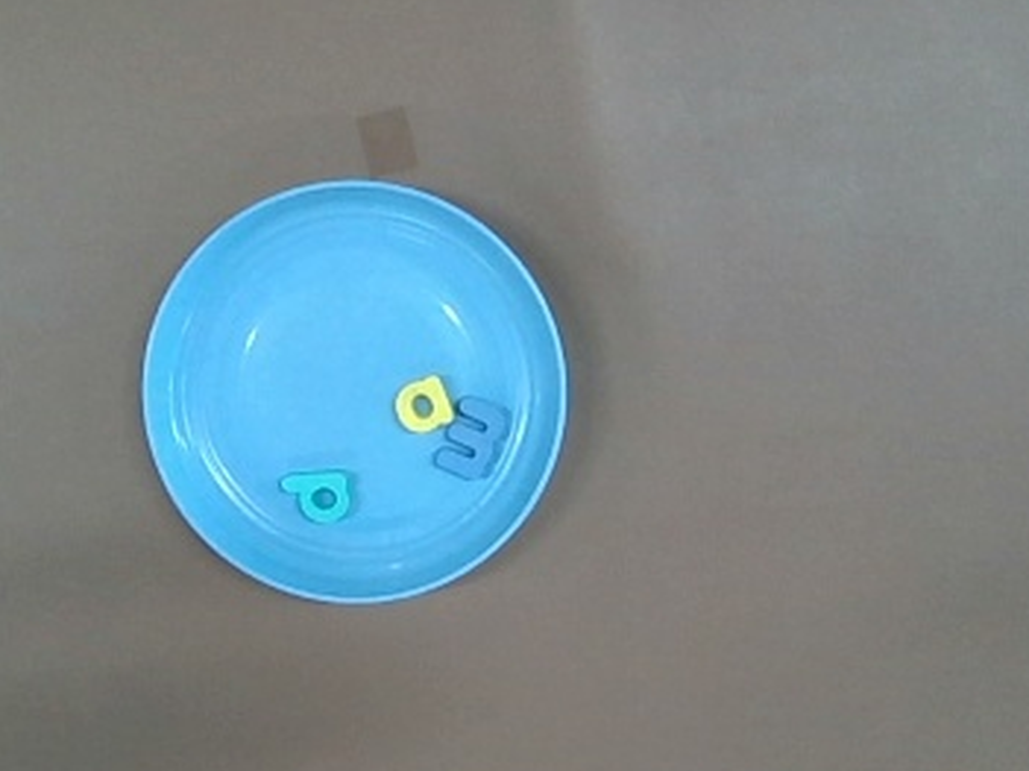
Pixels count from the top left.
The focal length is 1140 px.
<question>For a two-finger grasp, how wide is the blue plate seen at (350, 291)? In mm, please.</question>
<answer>198</answer>
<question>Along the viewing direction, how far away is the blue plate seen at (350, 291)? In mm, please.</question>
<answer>546</answer>
